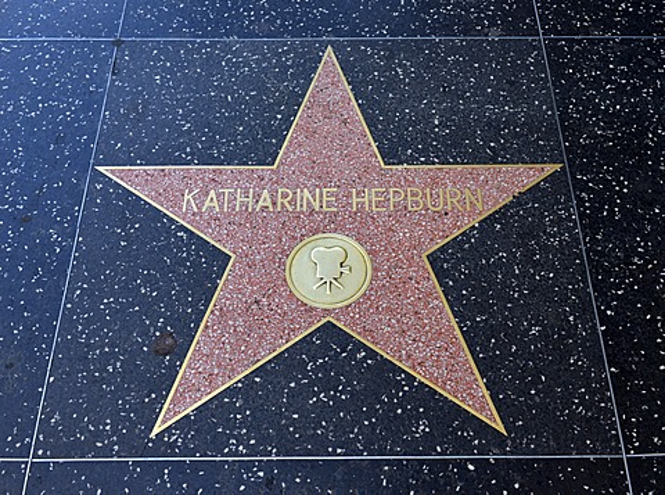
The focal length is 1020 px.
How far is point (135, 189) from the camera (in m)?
1.961
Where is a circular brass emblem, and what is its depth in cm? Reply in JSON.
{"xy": [329, 271], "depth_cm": 187.1}
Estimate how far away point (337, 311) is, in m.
1.836
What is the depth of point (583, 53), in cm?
214.6
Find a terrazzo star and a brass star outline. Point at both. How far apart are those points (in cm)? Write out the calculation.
Terrazzo star: pixel (330, 253), depth ≈ 188.6 cm
Brass star outline: pixel (161, 201), depth ≈ 194.1 cm
Gap in the image plane ≈ 33.6 cm
Depth gap = 194.1 − 188.6 = 5.5 cm
Total distance = √(gap in the image plane² + depth gap²) = √(33.6² + 5.5²) = 34.0 cm
